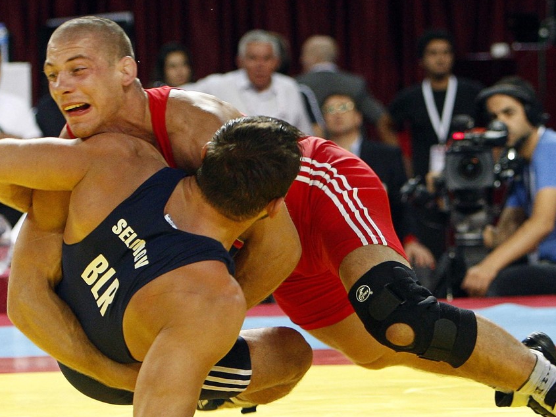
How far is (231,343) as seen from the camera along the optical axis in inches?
185

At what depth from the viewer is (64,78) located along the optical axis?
220 inches

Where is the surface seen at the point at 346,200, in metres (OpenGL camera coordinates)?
(0.18, 0.02, -6.32)

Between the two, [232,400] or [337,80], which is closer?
[232,400]

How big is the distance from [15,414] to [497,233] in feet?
19.3

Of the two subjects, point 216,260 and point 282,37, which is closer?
point 216,260

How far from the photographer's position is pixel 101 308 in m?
5.05

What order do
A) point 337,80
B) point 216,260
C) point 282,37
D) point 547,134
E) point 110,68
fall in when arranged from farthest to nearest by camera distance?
point 282,37 → point 337,80 → point 547,134 → point 110,68 → point 216,260

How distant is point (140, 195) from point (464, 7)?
1478 centimetres

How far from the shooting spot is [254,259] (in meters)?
5.48

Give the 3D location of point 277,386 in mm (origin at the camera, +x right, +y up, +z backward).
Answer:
(-2, -467, -6212)

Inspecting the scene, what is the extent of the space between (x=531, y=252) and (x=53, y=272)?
674cm

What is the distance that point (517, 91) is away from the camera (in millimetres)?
11900

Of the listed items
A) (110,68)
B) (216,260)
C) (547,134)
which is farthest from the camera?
(547,134)

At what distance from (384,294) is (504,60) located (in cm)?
1079

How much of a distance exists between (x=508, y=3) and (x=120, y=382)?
1470 cm

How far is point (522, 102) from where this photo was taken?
38.8 feet

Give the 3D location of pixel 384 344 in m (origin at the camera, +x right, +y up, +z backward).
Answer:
(0.26, -0.33, -5.72)

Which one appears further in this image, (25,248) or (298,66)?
(298,66)

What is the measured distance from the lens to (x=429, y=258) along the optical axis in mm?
12549

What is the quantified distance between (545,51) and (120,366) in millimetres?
10419

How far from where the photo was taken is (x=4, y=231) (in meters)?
11.7

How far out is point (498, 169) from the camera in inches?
455
